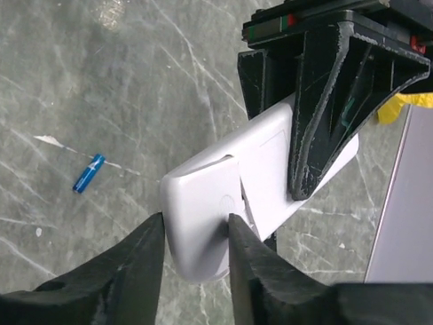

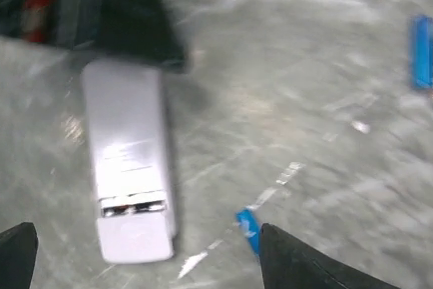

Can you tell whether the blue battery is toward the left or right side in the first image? Left
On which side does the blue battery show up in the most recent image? Right
